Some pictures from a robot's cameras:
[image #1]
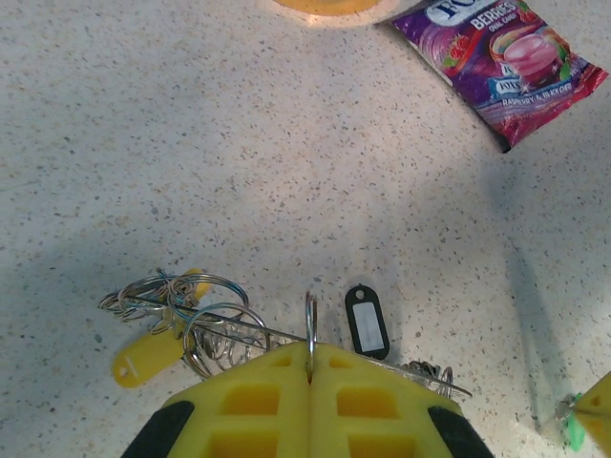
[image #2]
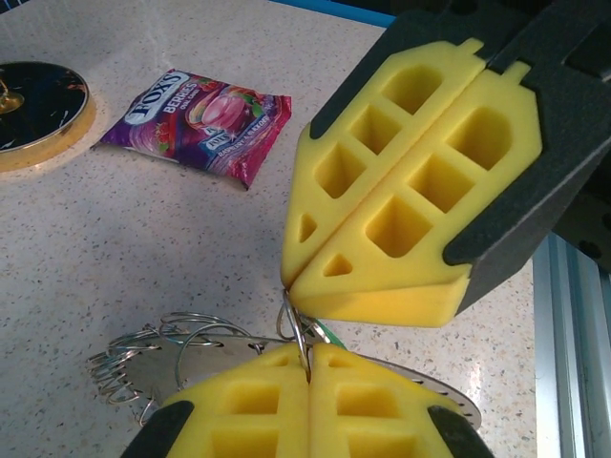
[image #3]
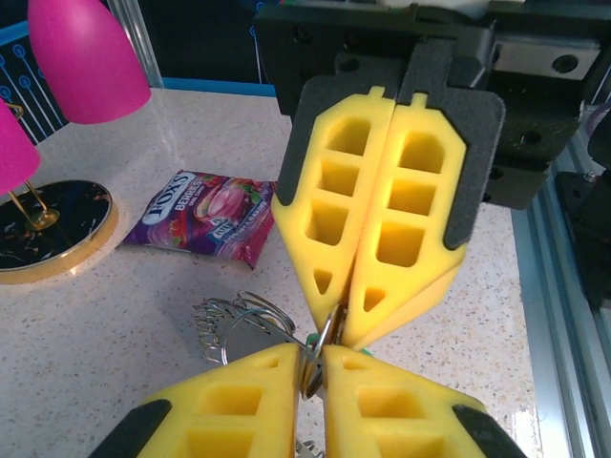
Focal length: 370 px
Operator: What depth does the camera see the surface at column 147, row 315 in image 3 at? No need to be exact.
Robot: 0.35 m.
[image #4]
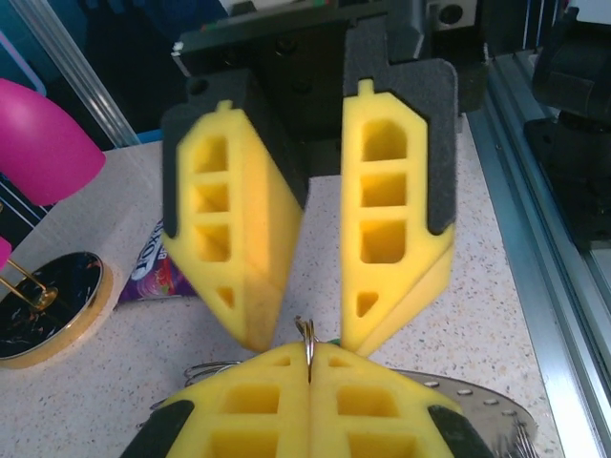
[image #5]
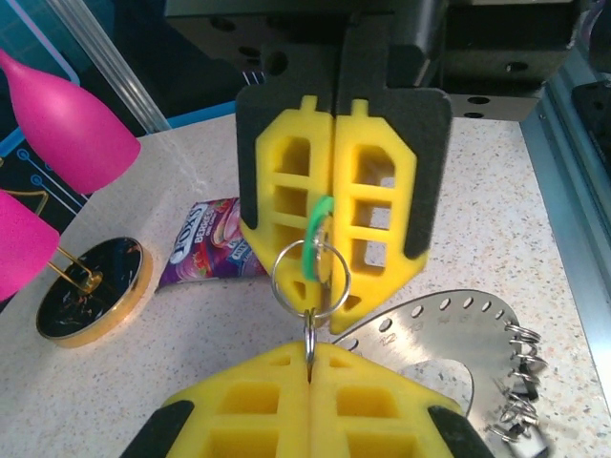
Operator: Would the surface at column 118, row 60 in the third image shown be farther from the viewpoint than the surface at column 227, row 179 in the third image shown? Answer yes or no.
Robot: no
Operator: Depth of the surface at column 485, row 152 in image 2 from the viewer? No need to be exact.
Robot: Estimated at 0.07 m.
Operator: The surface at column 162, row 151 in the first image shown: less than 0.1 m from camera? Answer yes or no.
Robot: no
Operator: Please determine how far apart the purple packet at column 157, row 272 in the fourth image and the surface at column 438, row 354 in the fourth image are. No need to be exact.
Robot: Roughly 0.30 m.
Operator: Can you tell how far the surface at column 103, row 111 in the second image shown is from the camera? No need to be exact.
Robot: That's 0.40 m.
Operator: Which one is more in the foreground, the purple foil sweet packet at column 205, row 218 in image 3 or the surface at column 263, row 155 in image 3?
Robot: The purple foil sweet packet at column 205, row 218 in image 3.
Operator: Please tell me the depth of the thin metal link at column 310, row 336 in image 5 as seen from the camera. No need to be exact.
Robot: The camera is 0.09 m from the thin metal link at column 310, row 336 in image 5.
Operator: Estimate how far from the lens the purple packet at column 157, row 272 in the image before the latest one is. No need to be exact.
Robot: About 0.41 m.
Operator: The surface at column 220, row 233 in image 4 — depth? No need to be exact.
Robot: I'd say 0.10 m.
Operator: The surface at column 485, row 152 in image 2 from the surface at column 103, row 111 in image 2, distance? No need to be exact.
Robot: Estimated: 0.42 m.
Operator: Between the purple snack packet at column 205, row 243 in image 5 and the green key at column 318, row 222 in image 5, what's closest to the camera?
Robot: The green key is closer to the camera.
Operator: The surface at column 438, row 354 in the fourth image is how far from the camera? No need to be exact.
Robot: About 0.29 m.
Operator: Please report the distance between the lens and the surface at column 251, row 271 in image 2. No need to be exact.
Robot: I'd say 0.29 m.
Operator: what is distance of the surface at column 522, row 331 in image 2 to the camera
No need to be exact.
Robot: The surface at column 522, row 331 in image 2 sits about 0.28 m away.
